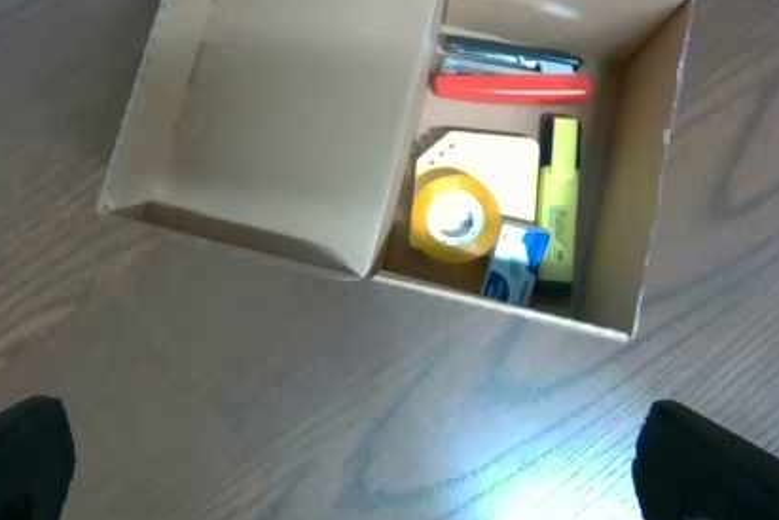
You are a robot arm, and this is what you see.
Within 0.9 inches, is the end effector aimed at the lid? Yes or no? No.
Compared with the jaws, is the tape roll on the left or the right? Right, judging by the image.
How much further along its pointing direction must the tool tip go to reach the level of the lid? 10 inches more.
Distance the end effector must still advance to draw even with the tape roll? About 11 inches, forward only.
